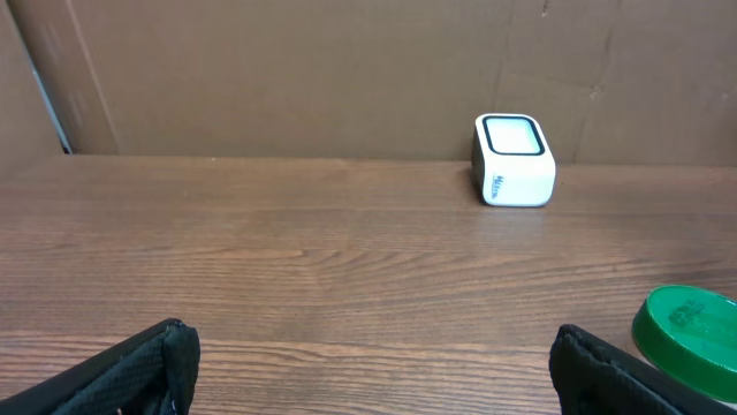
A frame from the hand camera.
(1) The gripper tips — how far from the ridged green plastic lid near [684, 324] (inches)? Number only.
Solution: 8.6
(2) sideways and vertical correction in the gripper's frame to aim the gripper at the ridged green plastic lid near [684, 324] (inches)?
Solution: right: 7.2, down: 3.2
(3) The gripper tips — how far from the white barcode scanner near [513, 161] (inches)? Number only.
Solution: 16.8
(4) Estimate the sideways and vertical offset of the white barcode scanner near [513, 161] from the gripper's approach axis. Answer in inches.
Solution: right: 7.1, down: 3.2
